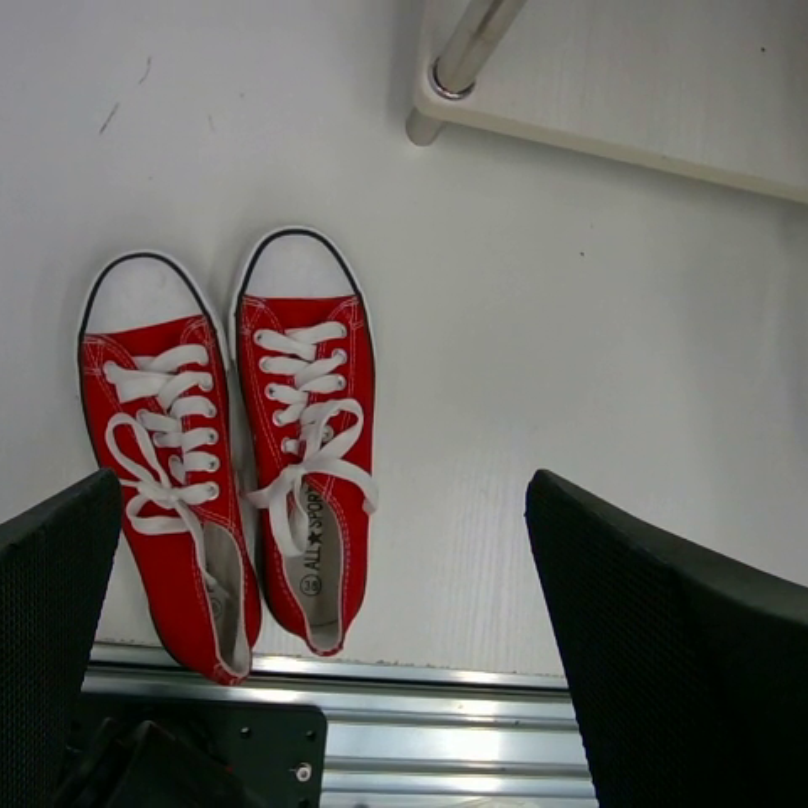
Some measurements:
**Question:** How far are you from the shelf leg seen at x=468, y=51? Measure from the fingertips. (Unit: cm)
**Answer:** 30.5 centimetres

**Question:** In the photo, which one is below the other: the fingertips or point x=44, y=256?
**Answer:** the fingertips

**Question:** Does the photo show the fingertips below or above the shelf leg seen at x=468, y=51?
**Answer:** below

